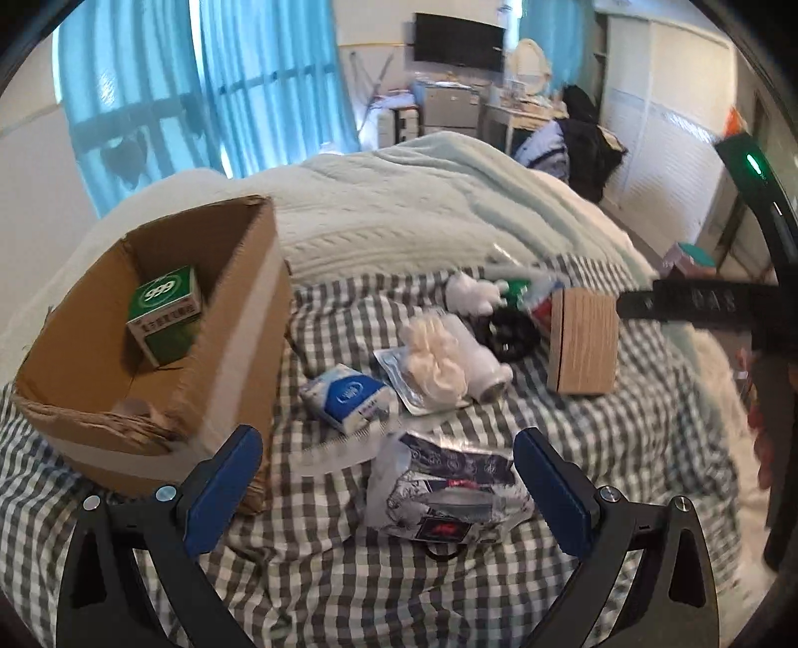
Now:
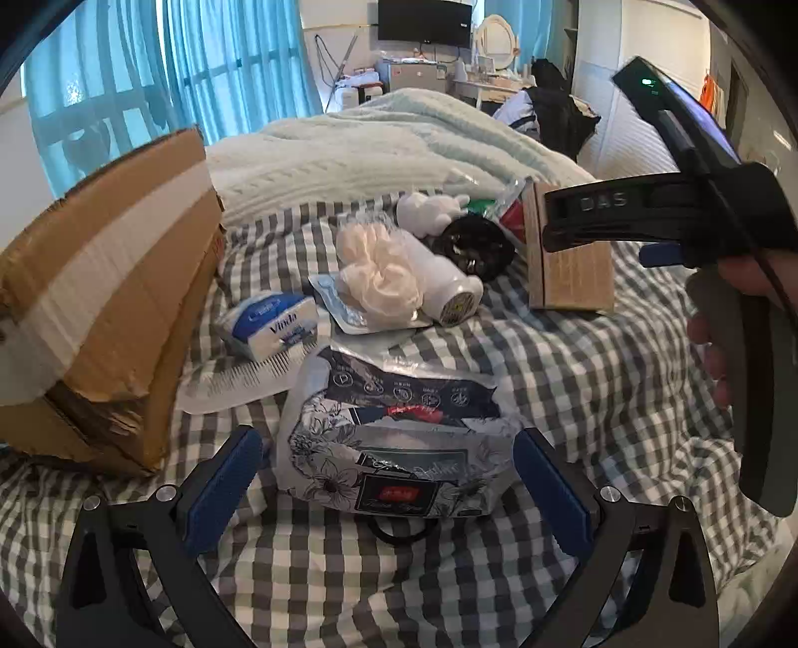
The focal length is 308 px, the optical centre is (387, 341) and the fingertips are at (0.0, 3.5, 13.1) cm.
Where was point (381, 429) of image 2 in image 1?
[441, 492]
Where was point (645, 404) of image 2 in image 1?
[626, 468]
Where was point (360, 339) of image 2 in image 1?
[421, 417]
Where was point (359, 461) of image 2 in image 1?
[427, 512]
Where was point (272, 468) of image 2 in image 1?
[356, 510]
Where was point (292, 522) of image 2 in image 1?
[366, 545]
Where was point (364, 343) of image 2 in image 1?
[423, 419]
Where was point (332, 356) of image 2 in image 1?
[408, 438]
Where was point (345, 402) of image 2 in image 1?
[417, 472]
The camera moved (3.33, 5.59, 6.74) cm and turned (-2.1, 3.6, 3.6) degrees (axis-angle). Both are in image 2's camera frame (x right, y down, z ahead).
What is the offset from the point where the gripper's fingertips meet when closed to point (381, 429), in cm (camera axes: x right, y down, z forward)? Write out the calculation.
Match in image 1: (441, 492)
Lens distortion: too large to triangulate
Depth by eye ~ 12.6 cm
Right of the camera = (x - centre x) * depth / focal length = (381 - 387) * 12.6 / 308 = -0.2 cm
Down from the camera = (y - centre y) * depth / focal length = (429 - 341) * 12.6 / 308 = 3.6 cm
Offset = (right, down, depth) - fingertips = (-0.2, 3.6, 12.6) - (0.0, 3.5, 13.1) = (-0.2, 0.1, -0.5) cm
Is that point where the fingertips would close? yes
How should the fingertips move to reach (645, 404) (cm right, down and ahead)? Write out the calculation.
Match in image 1: (626, 468)
Lens distortion: too large to triangulate
Depth by eye ~ 17.3 cm
Right of the camera ~ 20.1 cm
Down from the camera ~ 4.9 cm
Offset = (right, down, depth) - fingertips = (20.1, 4.9, 17.3) - (0.0, 3.5, 13.1) = (20.1, 1.4, 4.2) cm
Is that point where the fingertips would close? no
